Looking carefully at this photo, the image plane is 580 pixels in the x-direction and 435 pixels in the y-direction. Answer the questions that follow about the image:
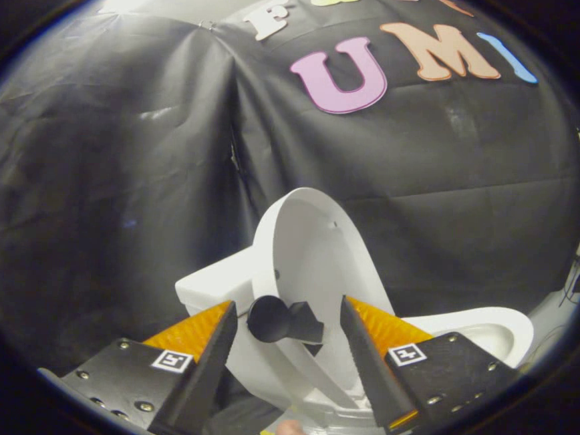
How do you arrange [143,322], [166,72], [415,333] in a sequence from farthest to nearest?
[166,72], [143,322], [415,333]

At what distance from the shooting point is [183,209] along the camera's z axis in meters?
0.54

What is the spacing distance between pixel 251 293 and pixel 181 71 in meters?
0.85

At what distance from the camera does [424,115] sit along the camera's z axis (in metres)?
0.49

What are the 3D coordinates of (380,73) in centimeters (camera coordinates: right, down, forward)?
(28.9, -52.8, 50.4)

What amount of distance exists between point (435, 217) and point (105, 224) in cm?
91.9

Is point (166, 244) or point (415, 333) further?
point (166, 244)

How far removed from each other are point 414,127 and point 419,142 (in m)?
0.06

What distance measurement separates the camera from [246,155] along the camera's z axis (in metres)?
0.70

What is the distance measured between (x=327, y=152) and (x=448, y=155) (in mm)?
395

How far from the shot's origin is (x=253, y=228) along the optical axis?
660 mm

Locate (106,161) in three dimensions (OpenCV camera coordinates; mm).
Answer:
(-503, -179, 424)

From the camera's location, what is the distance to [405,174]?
58.2 cm

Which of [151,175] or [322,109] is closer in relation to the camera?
[151,175]

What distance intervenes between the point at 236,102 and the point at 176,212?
1.672ft

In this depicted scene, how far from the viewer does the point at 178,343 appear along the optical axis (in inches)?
3.17

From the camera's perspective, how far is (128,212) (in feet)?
1.50

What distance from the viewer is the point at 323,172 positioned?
0.73 metres

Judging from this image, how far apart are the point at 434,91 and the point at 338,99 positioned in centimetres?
33.2

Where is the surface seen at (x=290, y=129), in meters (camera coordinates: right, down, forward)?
(0.002, -0.367, 0.735)

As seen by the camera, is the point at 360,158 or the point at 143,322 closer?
the point at 143,322

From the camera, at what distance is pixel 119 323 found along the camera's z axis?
1.248 feet

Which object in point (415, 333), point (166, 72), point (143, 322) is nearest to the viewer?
point (415, 333)
